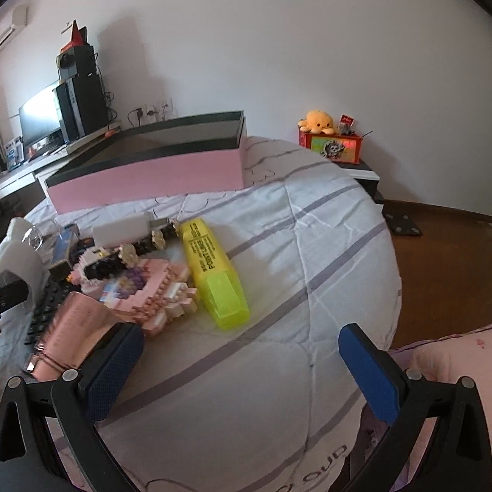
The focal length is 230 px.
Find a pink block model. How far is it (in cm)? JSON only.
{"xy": [157, 291], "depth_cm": 12.0}
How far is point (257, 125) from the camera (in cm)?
117.8
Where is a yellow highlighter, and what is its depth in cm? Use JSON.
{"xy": [214, 269], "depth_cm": 13.7}
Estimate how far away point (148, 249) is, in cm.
16.0
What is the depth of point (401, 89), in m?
0.868
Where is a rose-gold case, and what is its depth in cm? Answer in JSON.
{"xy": [70, 333], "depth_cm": 8.4}
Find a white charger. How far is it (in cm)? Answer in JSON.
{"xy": [119, 231], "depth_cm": 16.8}
